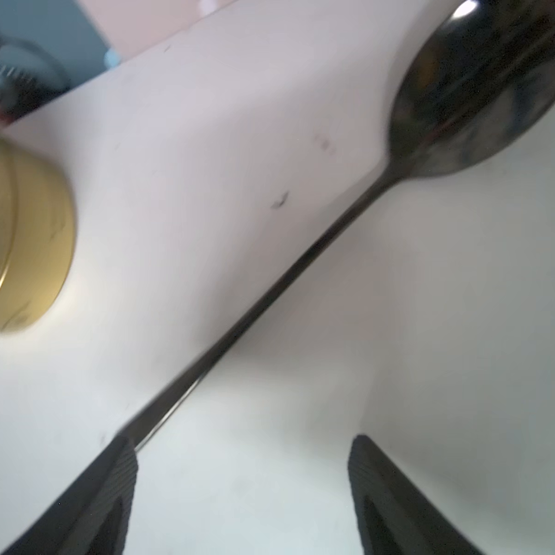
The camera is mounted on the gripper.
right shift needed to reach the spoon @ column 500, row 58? yep
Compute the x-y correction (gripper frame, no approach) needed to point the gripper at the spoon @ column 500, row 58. You'd move 7 centimeters right and 10 centimeters up.
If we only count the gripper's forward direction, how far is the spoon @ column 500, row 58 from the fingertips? Something like 4 centimeters.
